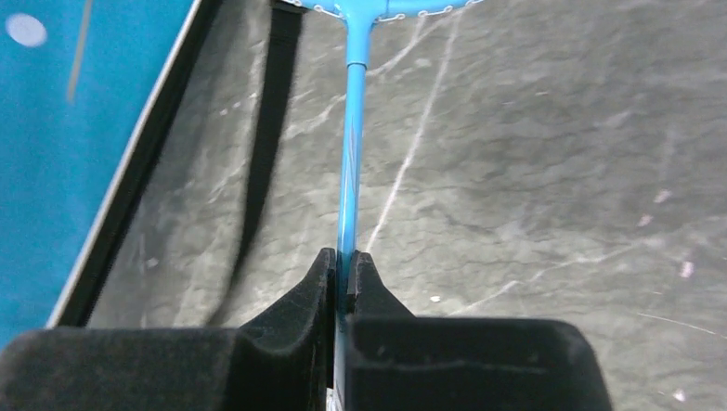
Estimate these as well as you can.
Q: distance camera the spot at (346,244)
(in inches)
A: About 5 in
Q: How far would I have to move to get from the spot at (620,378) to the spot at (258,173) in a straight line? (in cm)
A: About 24 cm
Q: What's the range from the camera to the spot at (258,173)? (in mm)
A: About 261 mm
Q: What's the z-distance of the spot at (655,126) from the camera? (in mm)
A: About 201 mm
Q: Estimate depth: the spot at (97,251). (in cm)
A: About 24 cm
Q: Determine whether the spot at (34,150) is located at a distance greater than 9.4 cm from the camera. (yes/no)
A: Yes
